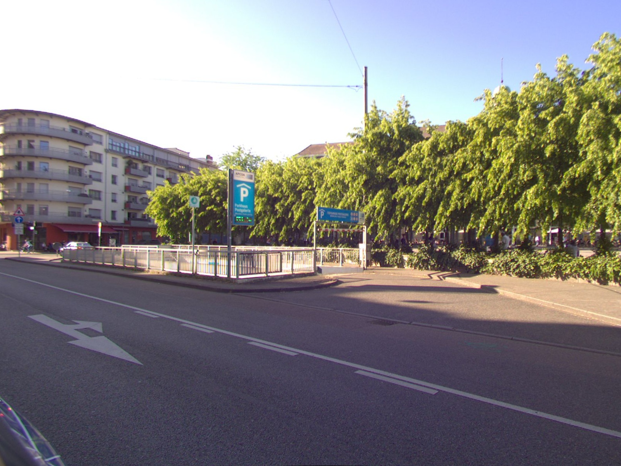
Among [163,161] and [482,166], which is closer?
[482,166]

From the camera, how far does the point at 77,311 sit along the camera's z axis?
28.0 ft

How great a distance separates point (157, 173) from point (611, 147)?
73.4 meters

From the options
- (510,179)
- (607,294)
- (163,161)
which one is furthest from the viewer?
(163,161)

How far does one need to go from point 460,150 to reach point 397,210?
13.3 ft

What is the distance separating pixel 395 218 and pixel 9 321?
15016 millimetres

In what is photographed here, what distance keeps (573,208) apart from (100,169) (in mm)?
64363

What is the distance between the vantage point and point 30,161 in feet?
175

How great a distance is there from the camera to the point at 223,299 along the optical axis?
432 inches

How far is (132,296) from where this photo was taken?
11202 mm

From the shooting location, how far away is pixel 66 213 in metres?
56.0

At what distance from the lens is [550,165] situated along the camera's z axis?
490 inches

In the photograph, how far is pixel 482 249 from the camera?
17264 mm

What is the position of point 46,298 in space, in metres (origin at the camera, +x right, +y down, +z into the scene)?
(-7.01, 1.68, 10.65)

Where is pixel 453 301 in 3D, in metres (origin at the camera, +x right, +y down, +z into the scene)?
(3.70, 1.73, 9.84)

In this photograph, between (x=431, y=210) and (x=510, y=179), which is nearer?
(x=510, y=179)

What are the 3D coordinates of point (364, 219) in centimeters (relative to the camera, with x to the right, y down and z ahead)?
(271, -66, 1915)

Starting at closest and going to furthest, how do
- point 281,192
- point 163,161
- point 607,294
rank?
point 607,294 → point 281,192 → point 163,161

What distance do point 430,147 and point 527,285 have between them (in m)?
7.40

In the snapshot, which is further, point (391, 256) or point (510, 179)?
point (391, 256)

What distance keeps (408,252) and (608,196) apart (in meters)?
10.0

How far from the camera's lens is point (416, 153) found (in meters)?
17.6

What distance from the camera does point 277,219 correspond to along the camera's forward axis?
92.6 ft
